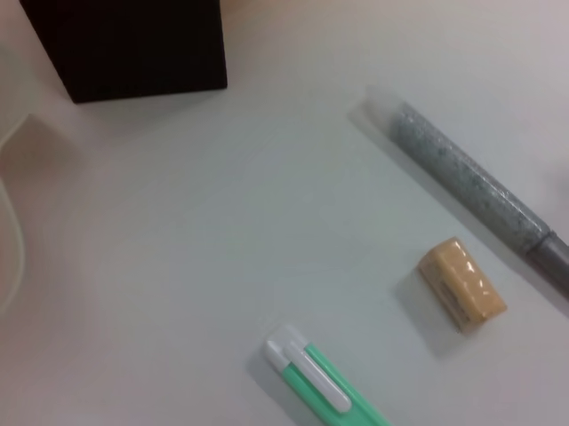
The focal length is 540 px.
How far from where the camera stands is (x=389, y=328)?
0.208m

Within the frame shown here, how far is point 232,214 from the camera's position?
8.87 inches

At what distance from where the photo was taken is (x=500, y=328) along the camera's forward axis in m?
0.210

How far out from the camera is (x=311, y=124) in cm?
24.5

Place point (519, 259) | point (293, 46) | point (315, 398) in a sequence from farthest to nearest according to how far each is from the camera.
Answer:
point (293, 46)
point (519, 259)
point (315, 398)

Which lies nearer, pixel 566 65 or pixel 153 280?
pixel 153 280

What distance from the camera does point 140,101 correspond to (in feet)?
0.810

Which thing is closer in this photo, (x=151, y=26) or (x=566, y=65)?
(x=151, y=26)

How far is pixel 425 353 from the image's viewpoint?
20.5cm

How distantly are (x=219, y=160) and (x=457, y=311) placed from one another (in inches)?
4.53

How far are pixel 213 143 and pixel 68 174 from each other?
0.204 feet

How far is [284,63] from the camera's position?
0.852 ft

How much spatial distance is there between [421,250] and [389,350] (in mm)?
43

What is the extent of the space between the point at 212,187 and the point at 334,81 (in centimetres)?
7.9

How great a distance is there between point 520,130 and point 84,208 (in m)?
0.194

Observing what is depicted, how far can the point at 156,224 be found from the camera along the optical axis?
223mm

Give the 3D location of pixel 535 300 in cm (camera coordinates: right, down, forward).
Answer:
(10.1, 3.3, 21.4)

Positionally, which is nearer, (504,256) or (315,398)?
(315,398)

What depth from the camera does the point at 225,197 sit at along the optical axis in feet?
0.749

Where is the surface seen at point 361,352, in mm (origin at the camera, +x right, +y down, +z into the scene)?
(31, 52, 204)

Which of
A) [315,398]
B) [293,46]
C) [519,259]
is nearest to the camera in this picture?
[315,398]

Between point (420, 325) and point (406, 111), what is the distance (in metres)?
0.092

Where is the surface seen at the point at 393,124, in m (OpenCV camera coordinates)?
(0.052, -0.041, 0.245)
